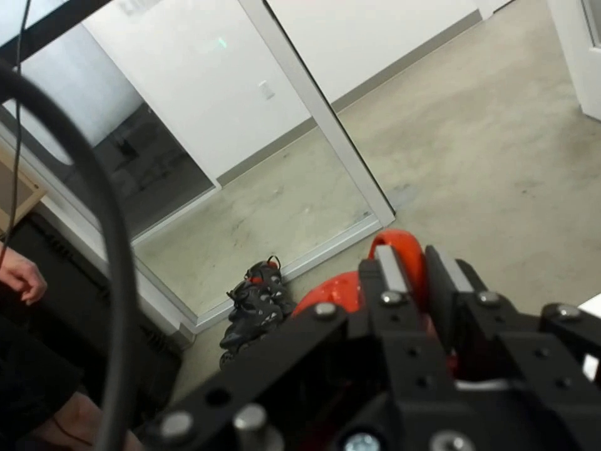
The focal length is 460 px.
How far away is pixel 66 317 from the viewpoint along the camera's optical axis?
1855 mm

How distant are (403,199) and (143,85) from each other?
2.032 metres

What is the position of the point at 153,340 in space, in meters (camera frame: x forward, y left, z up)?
(2.166, 0.679, -0.532)

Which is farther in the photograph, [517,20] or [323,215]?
[517,20]

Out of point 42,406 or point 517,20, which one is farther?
point 517,20

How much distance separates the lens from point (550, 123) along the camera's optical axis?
2.021m

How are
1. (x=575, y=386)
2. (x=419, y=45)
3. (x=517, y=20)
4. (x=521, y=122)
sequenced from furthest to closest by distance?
(x=419, y=45)
(x=517, y=20)
(x=521, y=122)
(x=575, y=386)

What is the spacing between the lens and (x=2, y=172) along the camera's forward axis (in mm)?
1825

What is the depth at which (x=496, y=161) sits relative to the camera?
80.28 inches

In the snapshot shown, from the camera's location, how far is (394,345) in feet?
0.324

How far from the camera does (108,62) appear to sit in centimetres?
316.9

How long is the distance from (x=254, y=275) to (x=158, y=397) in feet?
2.203

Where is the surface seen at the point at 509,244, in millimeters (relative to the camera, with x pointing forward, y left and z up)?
(1622, -755, -69)

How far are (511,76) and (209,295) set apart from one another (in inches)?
83.88

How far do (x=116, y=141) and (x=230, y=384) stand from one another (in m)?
3.653

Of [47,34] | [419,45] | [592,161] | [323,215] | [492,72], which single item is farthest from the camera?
[419,45]

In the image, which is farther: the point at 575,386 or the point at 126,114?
the point at 126,114

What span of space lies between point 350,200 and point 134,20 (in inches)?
72.30

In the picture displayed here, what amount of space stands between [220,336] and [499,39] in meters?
2.661

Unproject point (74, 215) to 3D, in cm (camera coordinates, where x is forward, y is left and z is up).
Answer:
(209.8, 100.1, 4.3)

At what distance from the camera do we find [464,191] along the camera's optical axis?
2.006m

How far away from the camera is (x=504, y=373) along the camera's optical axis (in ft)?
0.336

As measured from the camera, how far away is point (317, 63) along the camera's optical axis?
3568 mm
